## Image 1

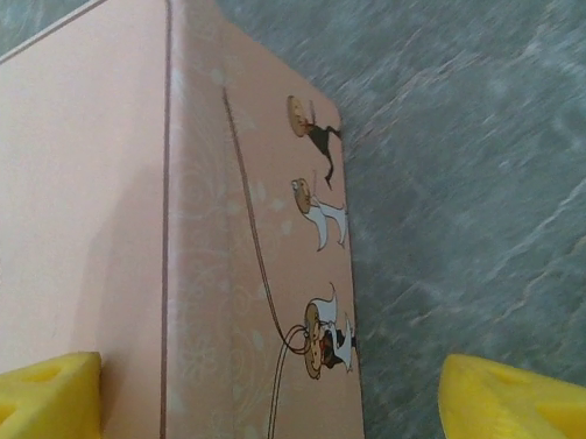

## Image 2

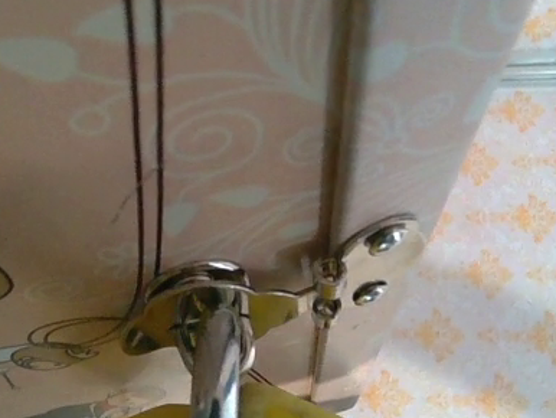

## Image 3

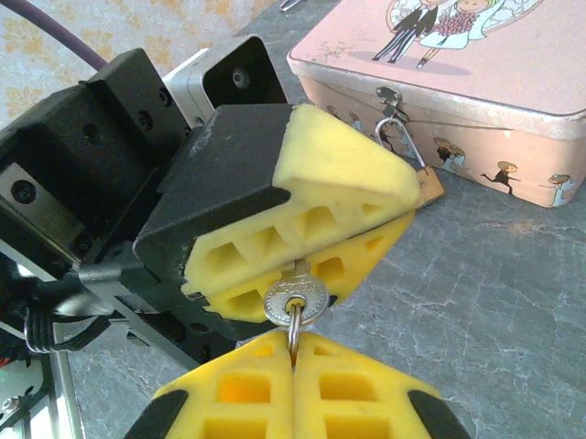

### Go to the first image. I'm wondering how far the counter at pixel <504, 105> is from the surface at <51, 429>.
141 mm.

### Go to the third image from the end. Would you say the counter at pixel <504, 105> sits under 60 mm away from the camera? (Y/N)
N.

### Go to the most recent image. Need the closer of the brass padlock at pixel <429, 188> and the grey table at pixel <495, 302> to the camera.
The grey table.

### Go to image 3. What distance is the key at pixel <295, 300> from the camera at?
91 mm.

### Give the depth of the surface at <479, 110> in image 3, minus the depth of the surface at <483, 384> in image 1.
135 mm.

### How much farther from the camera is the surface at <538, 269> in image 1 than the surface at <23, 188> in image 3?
42 mm.

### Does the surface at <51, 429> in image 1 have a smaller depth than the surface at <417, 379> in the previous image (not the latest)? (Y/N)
Y.

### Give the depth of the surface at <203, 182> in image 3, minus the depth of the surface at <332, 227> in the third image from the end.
-62 mm.

